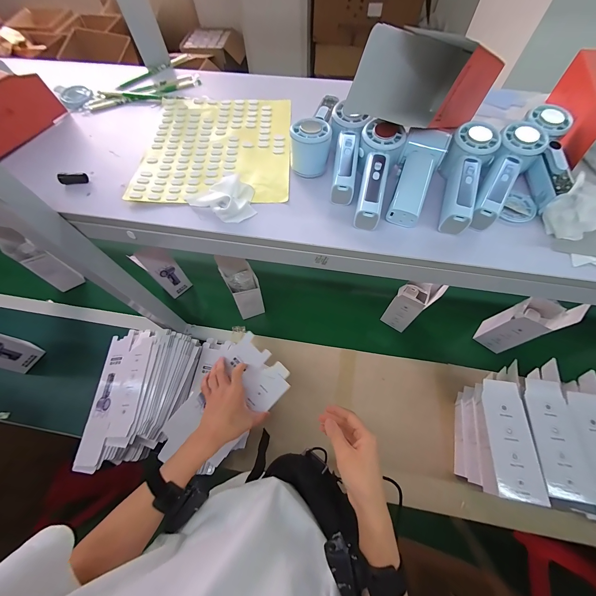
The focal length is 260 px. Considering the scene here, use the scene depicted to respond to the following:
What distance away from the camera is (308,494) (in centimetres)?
45.5

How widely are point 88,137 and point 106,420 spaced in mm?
584

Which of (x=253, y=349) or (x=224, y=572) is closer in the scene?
(x=224, y=572)

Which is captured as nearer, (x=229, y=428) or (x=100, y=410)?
(x=229, y=428)

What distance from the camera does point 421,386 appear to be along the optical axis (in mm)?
726

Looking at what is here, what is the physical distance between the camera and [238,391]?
1.606 ft

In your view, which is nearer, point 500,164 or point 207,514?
point 500,164

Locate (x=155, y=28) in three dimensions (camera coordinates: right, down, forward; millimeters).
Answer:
(-273, -517, 508)

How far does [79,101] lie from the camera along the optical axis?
50.0cm

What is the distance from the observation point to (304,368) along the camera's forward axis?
0.728m

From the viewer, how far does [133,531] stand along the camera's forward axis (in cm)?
36.0

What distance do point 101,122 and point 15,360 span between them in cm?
67.1

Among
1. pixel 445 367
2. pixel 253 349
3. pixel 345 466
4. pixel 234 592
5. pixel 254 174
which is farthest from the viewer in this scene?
pixel 445 367

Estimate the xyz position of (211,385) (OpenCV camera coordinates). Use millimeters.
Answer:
(-167, 168, 509)

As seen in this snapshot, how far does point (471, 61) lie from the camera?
29.5 cm

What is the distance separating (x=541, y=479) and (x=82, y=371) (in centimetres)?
105.3

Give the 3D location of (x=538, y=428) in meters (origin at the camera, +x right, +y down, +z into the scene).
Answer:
(0.431, 0.235, 0.474)

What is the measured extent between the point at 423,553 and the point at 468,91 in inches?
59.12

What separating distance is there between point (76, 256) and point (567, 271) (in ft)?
2.413

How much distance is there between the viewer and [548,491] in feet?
1.425

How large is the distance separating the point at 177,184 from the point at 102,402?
555mm

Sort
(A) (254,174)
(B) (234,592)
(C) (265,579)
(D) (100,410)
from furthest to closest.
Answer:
(D) (100,410) → (A) (254,174) → (C) (265,579) → (B) (234,592)

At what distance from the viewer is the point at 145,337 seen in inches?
26.81
